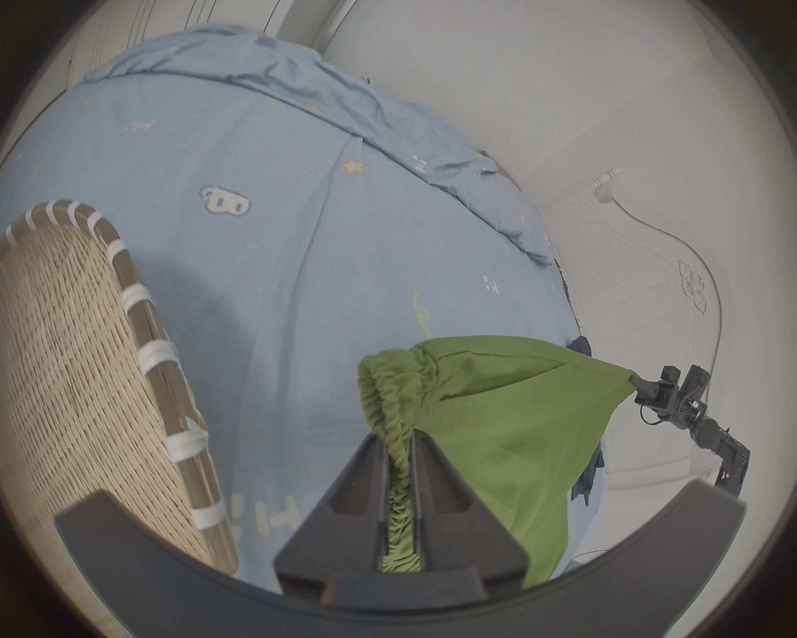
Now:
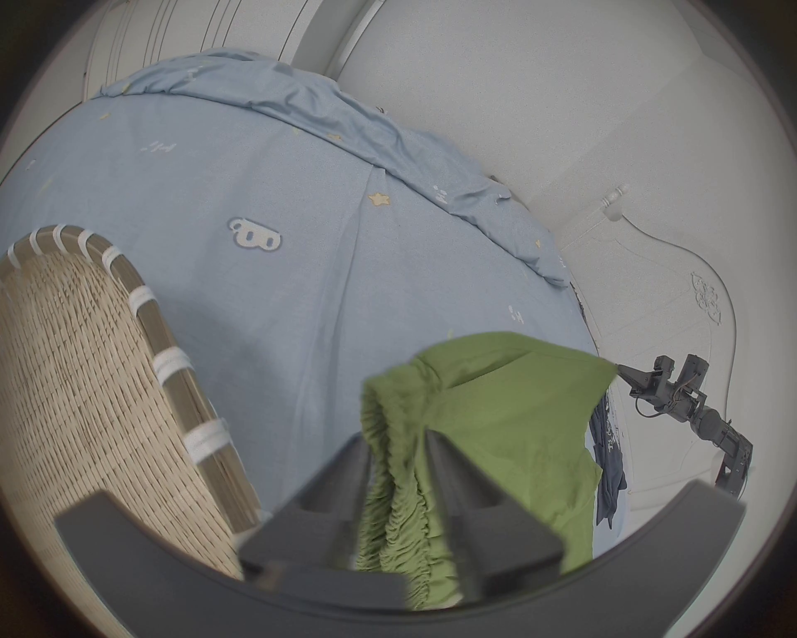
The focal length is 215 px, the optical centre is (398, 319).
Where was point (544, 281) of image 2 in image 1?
[526, 257]
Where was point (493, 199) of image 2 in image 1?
[477, 172]
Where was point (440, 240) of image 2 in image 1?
[414, 208]
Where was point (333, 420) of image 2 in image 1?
[289, 370]
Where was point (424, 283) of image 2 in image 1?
[392, 247]
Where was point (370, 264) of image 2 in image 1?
[336, 227]
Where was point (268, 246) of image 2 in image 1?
[237, 211]
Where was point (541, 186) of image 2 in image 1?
[532, 164]
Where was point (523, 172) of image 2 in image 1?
[515, 149]
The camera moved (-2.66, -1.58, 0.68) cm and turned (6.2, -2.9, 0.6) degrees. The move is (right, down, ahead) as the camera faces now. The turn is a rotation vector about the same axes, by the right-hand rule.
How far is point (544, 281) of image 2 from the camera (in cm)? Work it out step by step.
In image 1: (526, 257)
Lens distortion: too large to triangulate
Depth by eye ≈ 61.3 cm
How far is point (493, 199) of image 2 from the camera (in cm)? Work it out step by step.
In image 1: (477, 172)
Lens distortion: too large to triangulate
Depth by eye ≈ 48.5 cm
